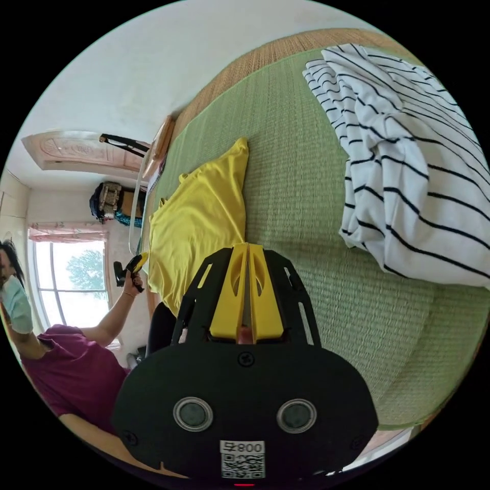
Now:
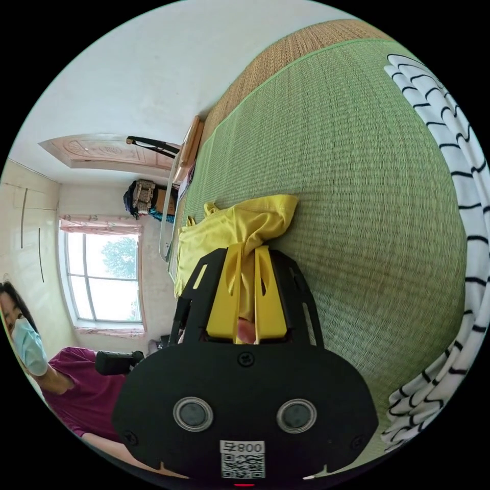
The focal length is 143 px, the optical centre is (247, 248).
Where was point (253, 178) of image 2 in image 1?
[219, 151]
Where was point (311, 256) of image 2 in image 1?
[255, 176]
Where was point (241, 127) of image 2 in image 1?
[210, 121]
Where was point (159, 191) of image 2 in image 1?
[125, 193]
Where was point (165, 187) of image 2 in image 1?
[131, 188]
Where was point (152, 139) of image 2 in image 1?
[124, 137]
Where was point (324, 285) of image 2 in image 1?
[265, 187]
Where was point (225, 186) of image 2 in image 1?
[196, 163]
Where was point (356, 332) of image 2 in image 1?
[290, 202]
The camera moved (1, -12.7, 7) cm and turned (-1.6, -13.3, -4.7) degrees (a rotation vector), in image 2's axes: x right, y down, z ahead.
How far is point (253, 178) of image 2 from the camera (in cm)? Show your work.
Match in image 1: (219, 151)
Lens distortion: too large to triangulate
Depth ≈ 22.0 cm
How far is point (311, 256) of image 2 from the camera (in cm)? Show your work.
Match in image 1: (255, 176)
Lens distortion: too large to triangulate
Depth ≈ 13.2 cm
